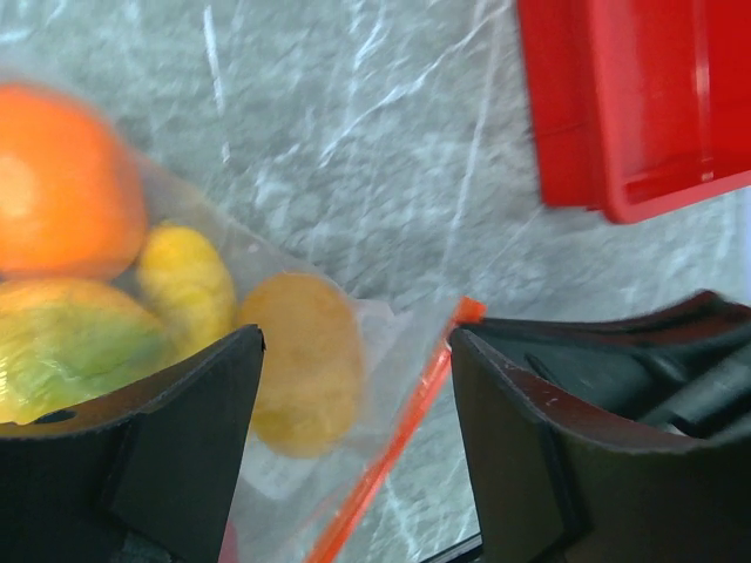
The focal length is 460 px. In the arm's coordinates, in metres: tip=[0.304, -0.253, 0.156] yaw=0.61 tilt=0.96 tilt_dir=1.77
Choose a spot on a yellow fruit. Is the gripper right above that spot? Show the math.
Yellow fruit: pixel (309, 399)
Going straight down, the gripper lands at: (264, 312)
Gap right in the image: about 0.016 m
Gap up in the image: about -0.043 m
Image right, in the arm's axes = (cos(yaw), sin(yaw)) = (cos(0.61), sin(0.61)) = (0.820, 0.573)
Image up, in the arm's axes = (-sin(yaw), cos(yaw)) = (-0.573, 0.820)
Move = gap right * image right + gap up * image up = 0.016 * (0.820, 0.573) + (-0.043) * (-0.573, 0.820) = (0.038, -0.026) m
New position = tip + move = (0.304, -0.253) + (0.038, -0.026) = (0.342, -0.279) m
Length of the move = sqrt(0.038^2 + (-0.026)^2) = 0.046 m
Lined up (within 0.02 m)? 0.046 >= 0.02, so no
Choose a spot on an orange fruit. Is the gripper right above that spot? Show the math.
Orange fruit: pixel (72, 196)
Going straight down, the gripper lands at: (264, 312)
Gap right in the image: about -0.082 m
Gap up in the image: about 0.048 m
Image right, in the arm's axes = (cos(yaw), sin(yaw)) = (cos(0.61), sin(0.61)) = (0.820, 0.573)
Image up, in the arm's axes = (-sin(yaw), cos(yaw)) = (-0.573, 0.820)
Move = gap right * image right + gap up * image up = -0.082 * (0.820, 0.573) + 0.048 * (-0.573, 0.820) = (-0.095, -0.008) m
New position = tip + move = (0.304, -0.253) + (-0.095, -0.008) = (0.209, -0.261) m
Length of the move = sqrt((-0.095)^2 + (-0.008)^2) = 0.095 m
Lined up (within 0.02 m)? 0.095 >= 0.02, so no
